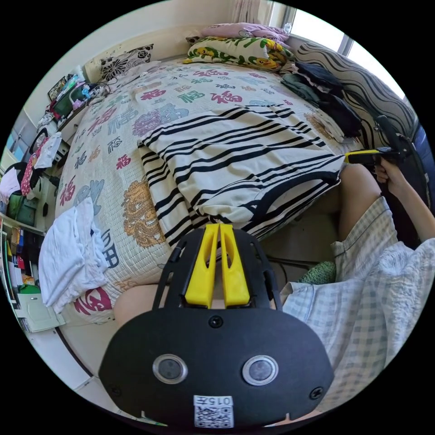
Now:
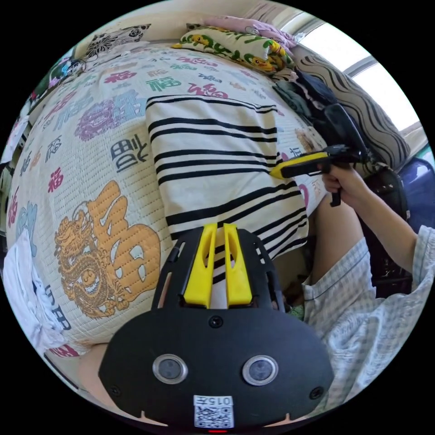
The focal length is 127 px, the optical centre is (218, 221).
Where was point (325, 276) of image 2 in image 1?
[352, 230]
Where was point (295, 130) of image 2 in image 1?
[304, 114]
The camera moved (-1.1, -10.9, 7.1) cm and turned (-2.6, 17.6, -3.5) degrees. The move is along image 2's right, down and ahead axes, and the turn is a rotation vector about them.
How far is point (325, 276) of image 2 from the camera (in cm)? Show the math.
In image 1: (352, 230)
Lens distortion: too large to triangulate
Depth: about 23.1 cm
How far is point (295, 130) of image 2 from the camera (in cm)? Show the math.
In image 1: (304, 114)
Lens distortion: too large to triangulate
Depth: about 33.6 cm
